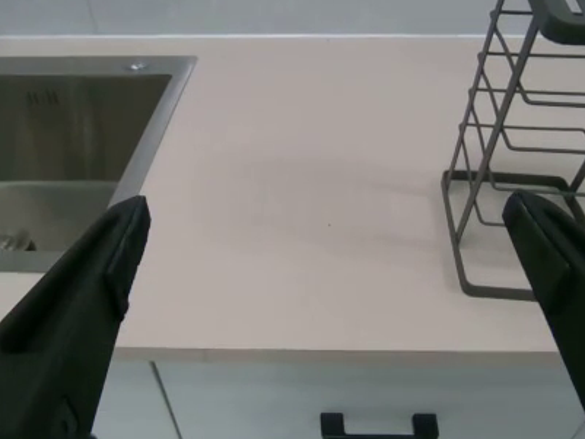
**The sink near x=6, y=130 vs the surface at x=19, y=359, which is nearer the lens?**
surface at x=19, y=359

**For this image, determine the depth of the surface at x=368, y=339. (in cm) Just the number.**
32.9

**I'd like to know which is nearer the camera: the surface at x=29, y=70 or the surface at x=212, y=388.**
surface at x=212, y=388

**Depth-wise, the surface at x=349, y=155 or the surface at x=505, y=317: which comes first?**
surface at x=505, y=317

**Could you work out the distance between the surface at x=505, y=317 and the sink near x=6, y=130, in cm? Just the number.**
68.3

**If you stretched a string from the surface at x=19, y=359 straight to the surface at x=29, y=70, how long would it be, in cm? Just the number.**
69.3

**How much distance lies between the surface at x=361, y=169 and the surface at x=212, y=388, point to point, in cm? Just the number.**
24.8

